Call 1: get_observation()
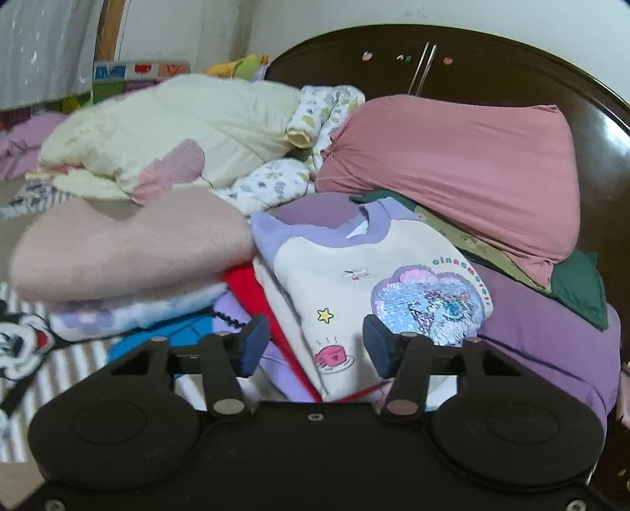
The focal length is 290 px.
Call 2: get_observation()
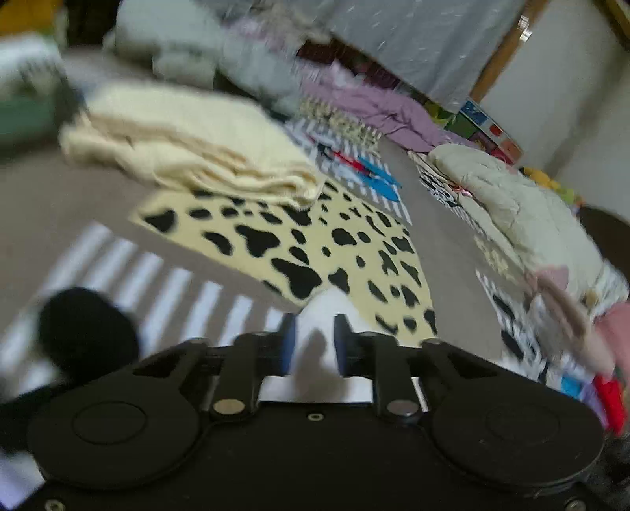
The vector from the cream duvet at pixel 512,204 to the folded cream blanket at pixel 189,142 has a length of 891 mm.
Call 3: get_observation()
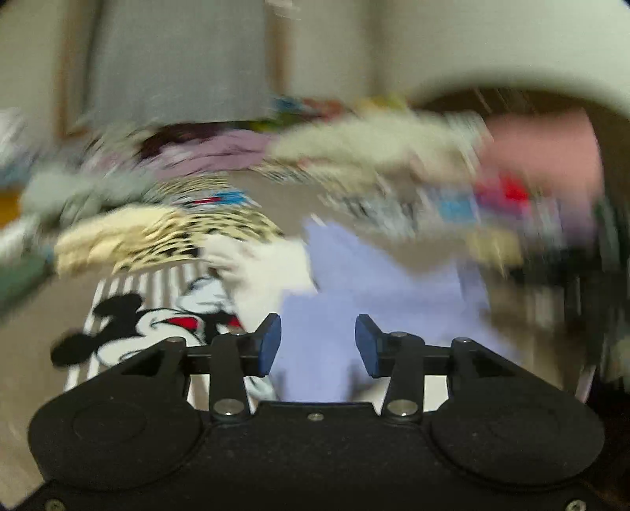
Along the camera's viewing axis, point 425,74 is 1475 mm out.
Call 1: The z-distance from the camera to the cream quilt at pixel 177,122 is 532 mm.
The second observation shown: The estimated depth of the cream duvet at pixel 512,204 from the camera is 756 mm.
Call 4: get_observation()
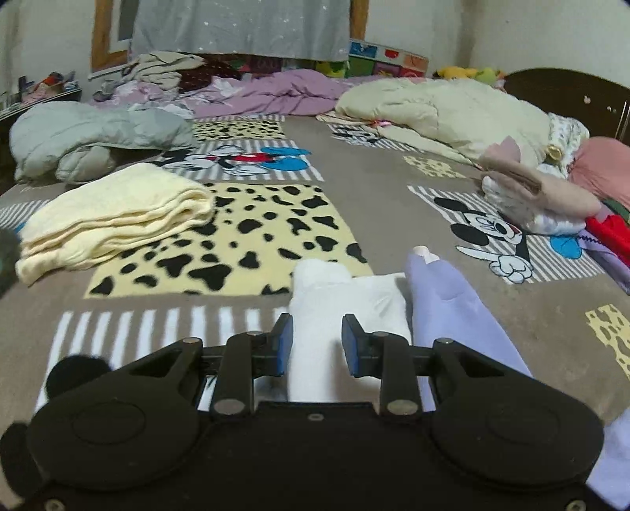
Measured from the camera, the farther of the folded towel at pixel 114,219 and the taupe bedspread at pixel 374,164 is the taupe bedspread.
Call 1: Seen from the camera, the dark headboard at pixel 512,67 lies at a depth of 469 mm.
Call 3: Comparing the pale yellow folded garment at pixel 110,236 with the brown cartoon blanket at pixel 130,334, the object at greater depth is the pale yellow folded garment.
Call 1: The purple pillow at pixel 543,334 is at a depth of 248 mm.
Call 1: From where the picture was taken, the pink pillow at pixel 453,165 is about 466 mm away.
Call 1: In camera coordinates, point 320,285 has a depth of 195 mm.
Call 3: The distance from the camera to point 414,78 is 1563 mm.
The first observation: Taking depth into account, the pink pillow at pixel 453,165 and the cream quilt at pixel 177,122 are 558 mm apart.
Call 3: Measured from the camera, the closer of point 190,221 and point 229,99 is point 190,221.
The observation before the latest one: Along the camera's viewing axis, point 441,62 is 1332 mm out.
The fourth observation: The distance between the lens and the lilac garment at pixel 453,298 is 243 mm.
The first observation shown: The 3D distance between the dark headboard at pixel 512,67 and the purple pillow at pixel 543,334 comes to 608 mm.
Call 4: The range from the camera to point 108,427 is 43 mm.
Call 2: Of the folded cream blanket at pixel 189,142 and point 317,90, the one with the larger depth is point 317,90.
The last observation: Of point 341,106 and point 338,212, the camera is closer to point 338,212.
